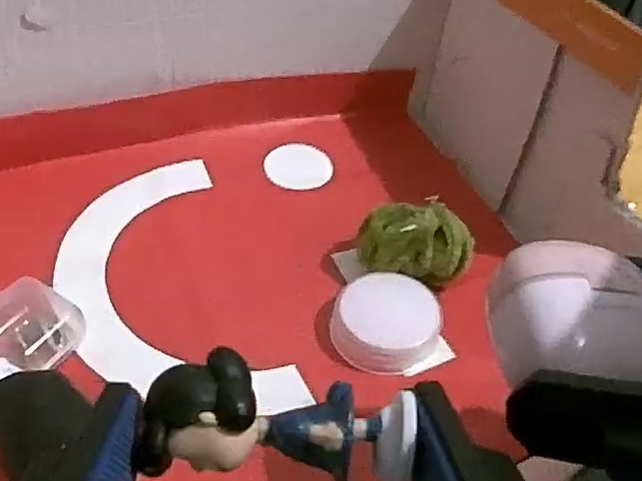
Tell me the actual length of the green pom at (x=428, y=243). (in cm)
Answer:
Somewhere around 4.5 cm.
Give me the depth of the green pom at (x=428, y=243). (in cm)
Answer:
Depth: 22.4 cm.
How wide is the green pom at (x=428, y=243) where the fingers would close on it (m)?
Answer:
My estimate is 0.028 m.
